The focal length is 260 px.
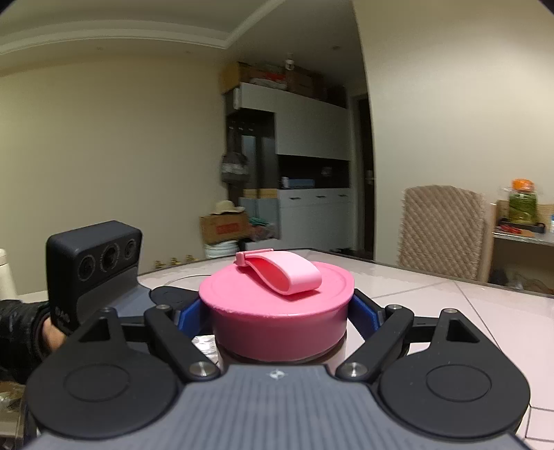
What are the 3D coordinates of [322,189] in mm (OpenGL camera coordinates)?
(498, 502, -2841)

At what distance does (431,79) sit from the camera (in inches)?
39.11

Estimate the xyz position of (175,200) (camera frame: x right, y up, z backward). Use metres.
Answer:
(-0.927, 0.297, -2.191)

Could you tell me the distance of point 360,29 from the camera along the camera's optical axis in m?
1.237

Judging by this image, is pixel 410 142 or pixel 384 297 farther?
pixel 410 142

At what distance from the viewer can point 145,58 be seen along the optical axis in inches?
69.49

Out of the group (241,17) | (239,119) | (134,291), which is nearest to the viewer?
(134,291)

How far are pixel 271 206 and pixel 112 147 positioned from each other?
1617 millimetres

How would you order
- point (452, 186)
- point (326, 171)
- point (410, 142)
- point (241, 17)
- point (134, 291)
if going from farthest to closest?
point (326, 171) → point (241, 17) → point (410, 142) → point (452, 186) → point (134, 291)

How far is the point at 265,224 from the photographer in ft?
8.227

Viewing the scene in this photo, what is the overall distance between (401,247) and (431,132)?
2.034 ft

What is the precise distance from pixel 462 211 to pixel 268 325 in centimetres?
115.2

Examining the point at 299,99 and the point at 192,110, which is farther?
the point at 299,99

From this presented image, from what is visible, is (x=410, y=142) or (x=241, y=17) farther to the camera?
(x=241, y=17)

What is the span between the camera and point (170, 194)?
7.081 ft

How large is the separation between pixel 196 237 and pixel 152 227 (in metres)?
0.436

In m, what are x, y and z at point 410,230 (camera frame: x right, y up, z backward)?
(0.625, 0.018, -1.113)

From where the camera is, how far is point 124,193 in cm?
189.6

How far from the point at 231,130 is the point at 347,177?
1558 millimetres

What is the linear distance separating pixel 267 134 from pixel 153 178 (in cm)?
118.9

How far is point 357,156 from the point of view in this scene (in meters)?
3.050

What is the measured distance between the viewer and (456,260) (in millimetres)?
936

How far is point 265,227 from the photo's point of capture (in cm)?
246.5
